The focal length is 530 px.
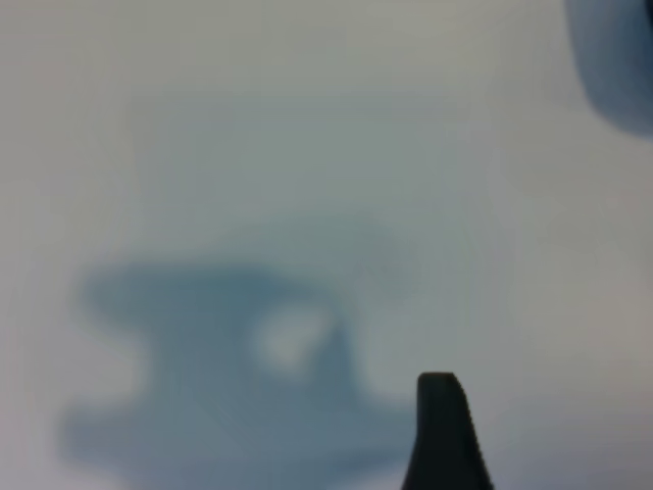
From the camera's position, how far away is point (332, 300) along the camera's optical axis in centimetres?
31.3

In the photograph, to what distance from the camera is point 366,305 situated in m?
0.312

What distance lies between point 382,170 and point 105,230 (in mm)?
177

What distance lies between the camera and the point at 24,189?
337 mm

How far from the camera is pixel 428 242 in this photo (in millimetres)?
325

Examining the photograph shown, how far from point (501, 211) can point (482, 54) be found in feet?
0.386

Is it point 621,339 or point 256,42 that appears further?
point 256,42

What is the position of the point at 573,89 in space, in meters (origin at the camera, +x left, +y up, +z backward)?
(-0.164, 0.097, -0.361)

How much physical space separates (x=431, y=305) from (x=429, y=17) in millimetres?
209

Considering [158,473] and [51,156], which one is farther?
[51,156]

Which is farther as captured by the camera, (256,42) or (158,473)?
(256,42)

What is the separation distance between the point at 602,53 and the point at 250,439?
0.342 m

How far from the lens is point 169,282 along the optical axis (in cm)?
31.7

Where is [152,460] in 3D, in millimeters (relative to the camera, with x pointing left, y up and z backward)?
(97, -123, -284)

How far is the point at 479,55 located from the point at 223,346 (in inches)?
10.20

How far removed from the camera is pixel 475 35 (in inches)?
14.77

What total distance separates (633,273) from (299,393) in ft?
0.691

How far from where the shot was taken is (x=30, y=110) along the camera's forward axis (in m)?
0.356

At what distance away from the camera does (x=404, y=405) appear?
0.963ft

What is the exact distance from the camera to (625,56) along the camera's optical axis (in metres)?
0.369

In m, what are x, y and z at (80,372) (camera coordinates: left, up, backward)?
(0.143, -0.079, -0.300)
